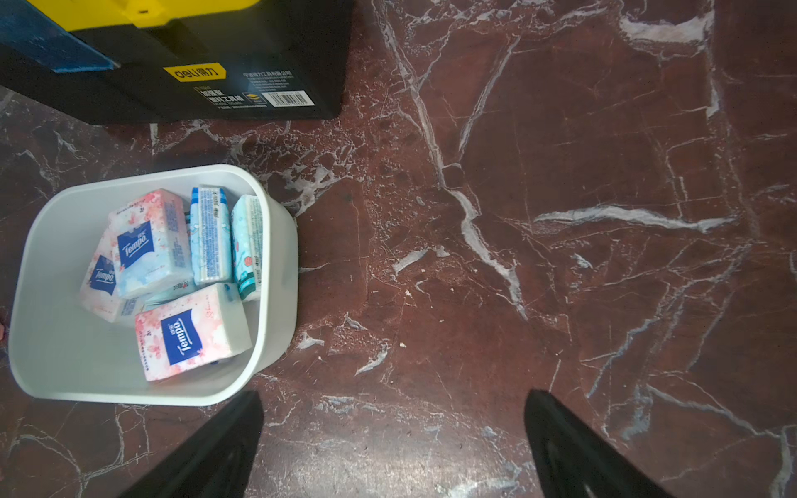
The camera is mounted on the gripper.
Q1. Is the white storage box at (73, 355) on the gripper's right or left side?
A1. left

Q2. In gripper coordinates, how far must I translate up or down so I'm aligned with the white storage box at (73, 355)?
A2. 115 millimeters down

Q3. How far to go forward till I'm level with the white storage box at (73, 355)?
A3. 125 millimeters

